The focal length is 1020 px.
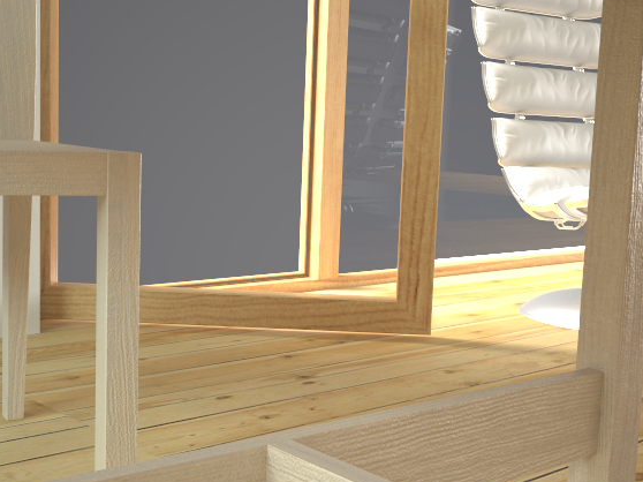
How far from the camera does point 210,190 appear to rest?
232 cm

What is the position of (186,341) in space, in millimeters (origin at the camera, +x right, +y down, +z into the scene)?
(-292, 219, 2230)

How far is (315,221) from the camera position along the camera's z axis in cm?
231

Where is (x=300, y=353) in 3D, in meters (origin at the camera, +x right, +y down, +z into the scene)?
(-0.04, 0.24, 2.15)

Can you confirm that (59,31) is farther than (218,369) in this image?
Yes

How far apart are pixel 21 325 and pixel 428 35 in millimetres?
1111

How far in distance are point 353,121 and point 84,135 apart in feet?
1.96

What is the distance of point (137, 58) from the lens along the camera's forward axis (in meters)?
2.29

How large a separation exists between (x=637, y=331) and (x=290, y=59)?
1.36m

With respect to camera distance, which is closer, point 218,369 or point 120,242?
point 120,242

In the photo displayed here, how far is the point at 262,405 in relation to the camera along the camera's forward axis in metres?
1.75

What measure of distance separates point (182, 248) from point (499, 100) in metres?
0.98

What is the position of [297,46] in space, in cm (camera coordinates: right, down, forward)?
(-5, -43, 227)

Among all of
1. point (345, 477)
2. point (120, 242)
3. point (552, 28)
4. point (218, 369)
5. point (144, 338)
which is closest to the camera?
point (345, 477)

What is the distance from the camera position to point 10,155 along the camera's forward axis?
3.76ft

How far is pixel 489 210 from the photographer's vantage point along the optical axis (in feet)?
11.5

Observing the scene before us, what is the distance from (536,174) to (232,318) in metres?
0.92

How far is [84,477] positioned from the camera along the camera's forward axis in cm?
71

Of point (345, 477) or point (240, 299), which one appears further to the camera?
point (240, 299)

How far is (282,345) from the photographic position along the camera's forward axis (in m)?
2.23

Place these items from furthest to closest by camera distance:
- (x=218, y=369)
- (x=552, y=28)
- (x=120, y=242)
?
1. (x=552, y=28)
2. (x=218, y=369)
3. (x=120, y=242)

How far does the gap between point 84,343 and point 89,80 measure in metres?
0.58

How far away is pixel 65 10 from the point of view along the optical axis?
229 cm
